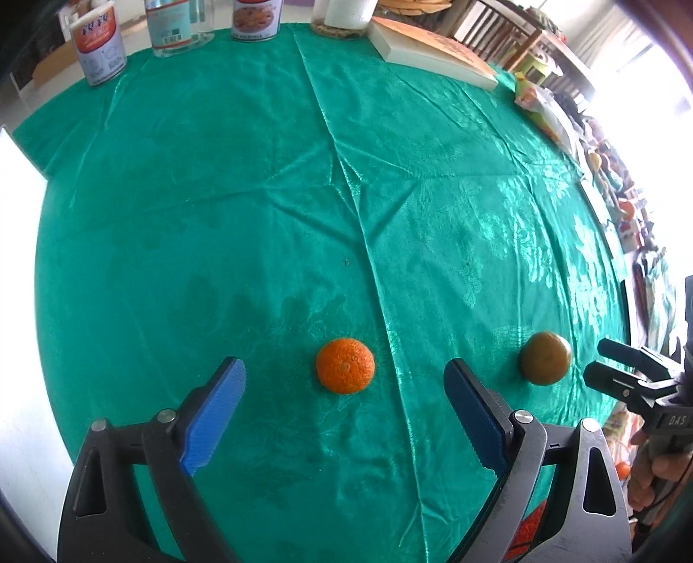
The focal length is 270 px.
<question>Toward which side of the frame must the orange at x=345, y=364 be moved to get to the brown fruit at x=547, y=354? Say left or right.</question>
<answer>right</answer>
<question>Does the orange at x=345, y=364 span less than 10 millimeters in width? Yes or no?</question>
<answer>no</answer>
